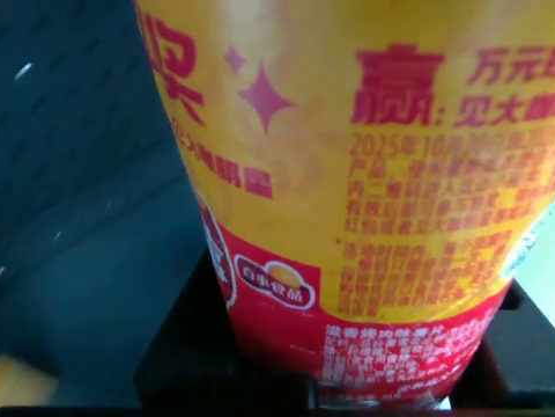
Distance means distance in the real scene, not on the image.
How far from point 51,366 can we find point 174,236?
13.4cm

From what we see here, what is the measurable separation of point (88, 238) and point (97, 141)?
86mm

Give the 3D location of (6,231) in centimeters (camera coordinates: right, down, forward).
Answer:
(-22.0, 1.9, 32.2)

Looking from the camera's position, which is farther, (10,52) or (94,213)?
(94,213)

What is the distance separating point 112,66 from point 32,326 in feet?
0.698

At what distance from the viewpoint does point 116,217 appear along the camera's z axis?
0.362 metres

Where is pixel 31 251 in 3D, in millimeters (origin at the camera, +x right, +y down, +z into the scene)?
(-206, 37, 332)

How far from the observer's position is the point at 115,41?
0.968 ft

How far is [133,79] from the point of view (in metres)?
0.320

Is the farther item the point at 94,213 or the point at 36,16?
the point at 94,213

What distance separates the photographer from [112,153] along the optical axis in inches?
13.63

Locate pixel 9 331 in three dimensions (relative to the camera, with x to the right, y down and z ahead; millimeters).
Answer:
(-207, 96, 305)

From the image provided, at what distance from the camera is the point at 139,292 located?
0.325 m

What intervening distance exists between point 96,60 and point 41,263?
0.175m

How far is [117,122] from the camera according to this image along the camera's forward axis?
0.333 m

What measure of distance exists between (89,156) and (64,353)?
0.160 meters

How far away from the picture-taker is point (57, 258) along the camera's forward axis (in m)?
0.338

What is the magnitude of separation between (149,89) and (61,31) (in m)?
0.075

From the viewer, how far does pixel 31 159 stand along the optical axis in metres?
0.308

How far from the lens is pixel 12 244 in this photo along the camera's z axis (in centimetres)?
32.6
